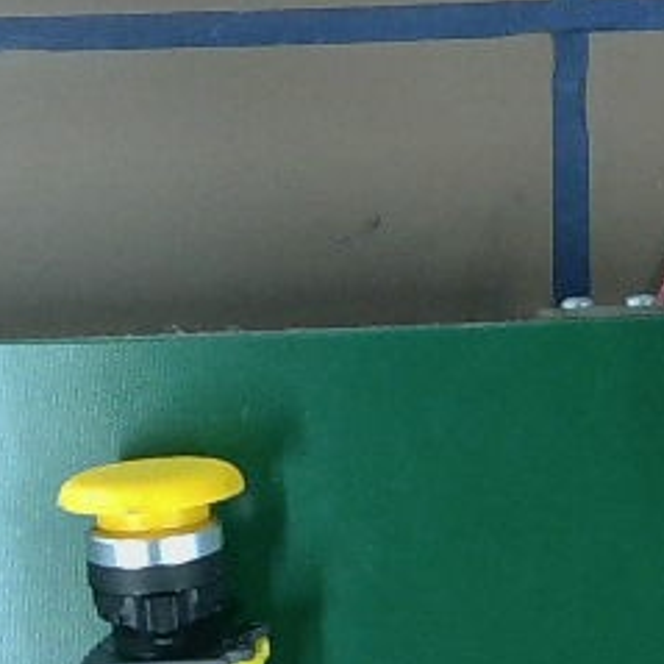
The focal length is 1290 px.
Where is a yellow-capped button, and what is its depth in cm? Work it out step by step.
Location: (165, 495)
Opposite edges: (59, 505), (242, 488)
Apparent size = sqrt((242 - 59)**2 + (505 - 488)**2) = 184 px
Actual size ~ 3.9 cm
Distance from the camera = focal length * actual size / apparent size = 1290 * 3.9 / 184 = 27.3 cm
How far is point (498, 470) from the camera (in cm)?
28.5
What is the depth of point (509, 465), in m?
0.285
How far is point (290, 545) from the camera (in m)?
0.289
